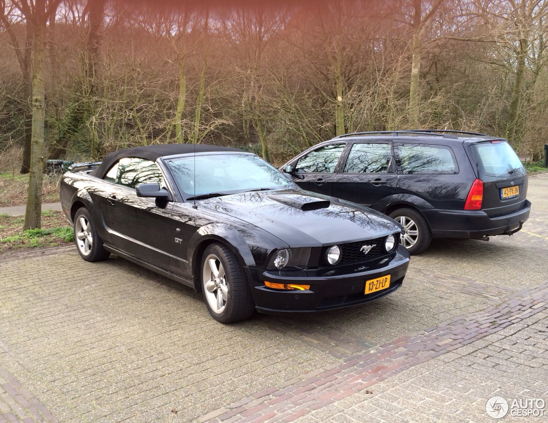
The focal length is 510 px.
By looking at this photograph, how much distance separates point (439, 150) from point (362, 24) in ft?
19.1

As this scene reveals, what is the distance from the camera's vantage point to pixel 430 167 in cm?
706

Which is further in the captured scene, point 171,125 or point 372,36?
point 171,125

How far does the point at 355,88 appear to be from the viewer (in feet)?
53.1

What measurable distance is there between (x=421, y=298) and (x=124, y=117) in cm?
1097

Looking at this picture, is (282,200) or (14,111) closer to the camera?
(282,200)

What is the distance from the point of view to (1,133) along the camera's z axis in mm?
20188

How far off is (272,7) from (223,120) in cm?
1341

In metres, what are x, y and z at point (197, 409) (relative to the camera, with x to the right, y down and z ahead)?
(-0.48, 1.24, 3.17)

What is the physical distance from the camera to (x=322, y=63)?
16.4 metres

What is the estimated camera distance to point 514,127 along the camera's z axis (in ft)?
72.6

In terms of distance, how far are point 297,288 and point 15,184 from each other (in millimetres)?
12606

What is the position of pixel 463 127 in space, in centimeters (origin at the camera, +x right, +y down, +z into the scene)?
(680, -303, 1830)

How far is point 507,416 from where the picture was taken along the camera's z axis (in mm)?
3061

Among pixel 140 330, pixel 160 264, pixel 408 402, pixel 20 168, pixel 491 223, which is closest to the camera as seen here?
pixel 408 402

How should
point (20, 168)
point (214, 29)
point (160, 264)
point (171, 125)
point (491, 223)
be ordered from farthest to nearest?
point (20, 168) > point (171, 125) > point (491, 223) > point (160, 264) > point (214, 29)

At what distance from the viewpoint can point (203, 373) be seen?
366 centimetres

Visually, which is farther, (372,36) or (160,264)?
(160,264)

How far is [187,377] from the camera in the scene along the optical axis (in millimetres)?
3605

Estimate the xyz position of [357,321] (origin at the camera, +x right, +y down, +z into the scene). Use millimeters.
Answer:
(768, 1014, 4668)

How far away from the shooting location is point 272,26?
1525mm

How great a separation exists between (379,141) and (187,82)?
9271mm

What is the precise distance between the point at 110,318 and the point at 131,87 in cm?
1033
